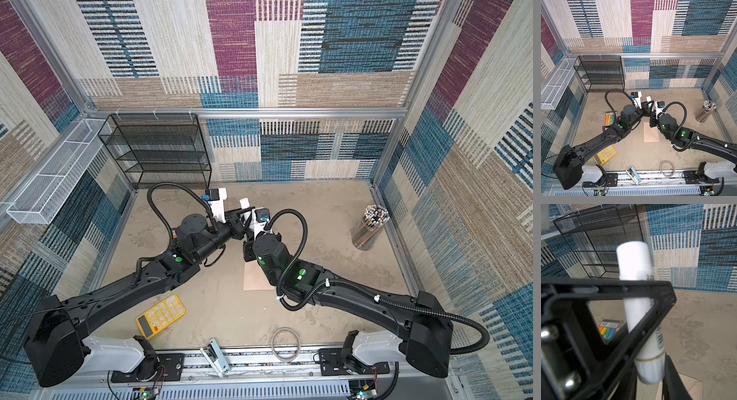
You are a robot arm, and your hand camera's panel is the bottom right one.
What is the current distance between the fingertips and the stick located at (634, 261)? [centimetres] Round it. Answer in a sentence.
The stick located at (634, 261) sits 8 centimetres from the gripper's fingertips.
